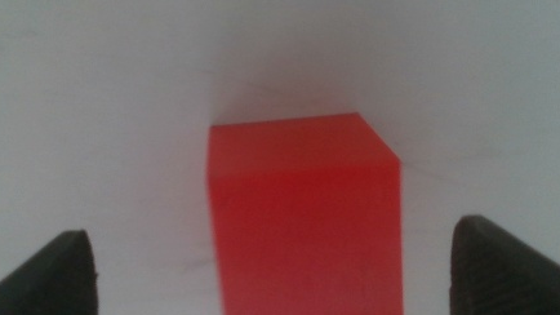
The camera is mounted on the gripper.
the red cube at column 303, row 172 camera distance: 14.3 cm
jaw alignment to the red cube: 0.6 cm right, 0.8 cm up
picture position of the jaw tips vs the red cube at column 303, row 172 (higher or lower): lower
